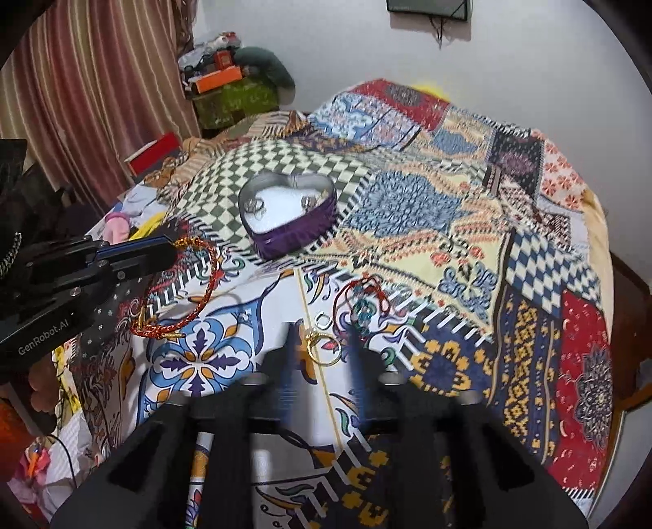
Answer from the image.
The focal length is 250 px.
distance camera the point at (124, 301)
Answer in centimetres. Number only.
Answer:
20.2
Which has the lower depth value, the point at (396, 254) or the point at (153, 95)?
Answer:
point at (396, 254)
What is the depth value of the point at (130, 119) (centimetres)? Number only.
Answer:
110.7
